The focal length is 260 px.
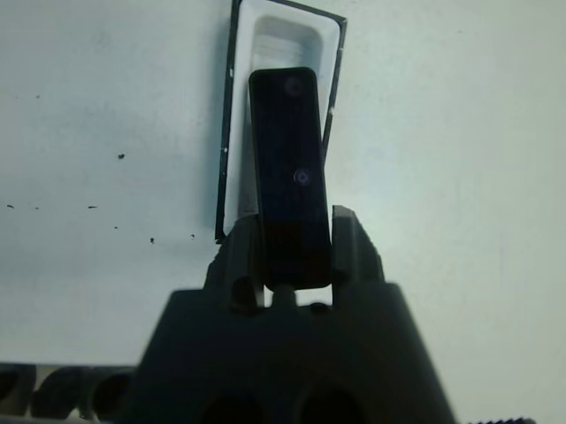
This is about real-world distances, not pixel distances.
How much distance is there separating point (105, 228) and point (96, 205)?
13 millimetres

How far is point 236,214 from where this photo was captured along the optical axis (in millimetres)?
131

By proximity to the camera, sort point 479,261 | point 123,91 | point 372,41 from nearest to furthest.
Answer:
point 123,91 → point 372,41 → point 479,261

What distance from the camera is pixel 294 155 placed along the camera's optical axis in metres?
0.102

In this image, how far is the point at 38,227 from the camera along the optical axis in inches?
5.11

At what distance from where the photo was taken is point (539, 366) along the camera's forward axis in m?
0.273

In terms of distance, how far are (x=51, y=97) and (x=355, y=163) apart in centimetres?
15.8

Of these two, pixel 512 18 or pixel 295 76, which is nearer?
pixel 295 76

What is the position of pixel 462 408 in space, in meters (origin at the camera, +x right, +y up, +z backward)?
(0.170, -0.181, -0.257)

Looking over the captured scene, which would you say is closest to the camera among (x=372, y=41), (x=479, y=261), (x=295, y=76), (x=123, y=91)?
(x=295, y=76)

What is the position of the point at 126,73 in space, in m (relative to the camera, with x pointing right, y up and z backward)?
(-0.078, 0.072, -0.123)

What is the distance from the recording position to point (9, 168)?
0.395ft

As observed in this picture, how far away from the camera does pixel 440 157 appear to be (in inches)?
6.87

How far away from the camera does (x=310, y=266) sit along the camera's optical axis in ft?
0.341

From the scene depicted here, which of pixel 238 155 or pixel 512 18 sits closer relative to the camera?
pixel 238 155

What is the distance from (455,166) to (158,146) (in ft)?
0.607

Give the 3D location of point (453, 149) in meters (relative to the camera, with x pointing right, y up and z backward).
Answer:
(0.108, 0.052, -0.175)

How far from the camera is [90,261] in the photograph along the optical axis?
0.140 m

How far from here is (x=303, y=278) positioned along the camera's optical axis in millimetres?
104

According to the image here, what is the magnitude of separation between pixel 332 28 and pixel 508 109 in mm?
143

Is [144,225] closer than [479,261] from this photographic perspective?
Yes

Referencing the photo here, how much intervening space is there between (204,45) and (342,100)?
7.6cm

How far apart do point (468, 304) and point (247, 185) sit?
0.688 feet
